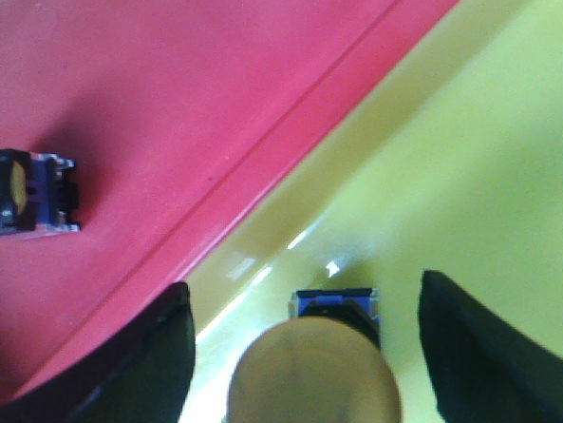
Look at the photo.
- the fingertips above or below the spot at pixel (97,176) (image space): below
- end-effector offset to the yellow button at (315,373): 0.0 centimeters right, 0.1 centimeters down and 1.9 centimeters back
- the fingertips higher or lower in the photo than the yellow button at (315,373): higher
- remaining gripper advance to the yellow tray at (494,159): 6.4 centimeters
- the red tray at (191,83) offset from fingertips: 4.8 centimeters left, 4.3 centimeters up and 9.5 centimeters forward
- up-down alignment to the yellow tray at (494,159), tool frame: 2.1 centimeters up
